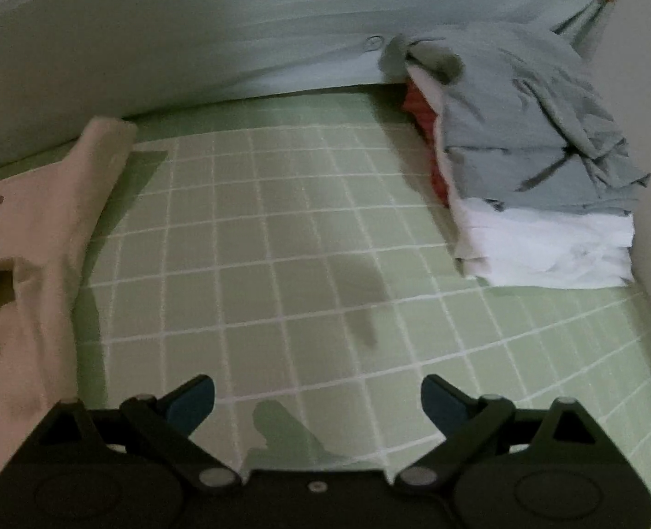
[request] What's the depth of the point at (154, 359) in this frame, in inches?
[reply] 7 in.
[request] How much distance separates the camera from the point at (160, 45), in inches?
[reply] 10 in.
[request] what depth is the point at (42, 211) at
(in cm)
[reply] 23 cm.
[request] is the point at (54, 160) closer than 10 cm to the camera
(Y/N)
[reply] N.
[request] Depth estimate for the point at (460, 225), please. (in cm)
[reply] 25 cm.
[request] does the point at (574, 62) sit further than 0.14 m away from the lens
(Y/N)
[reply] Y.
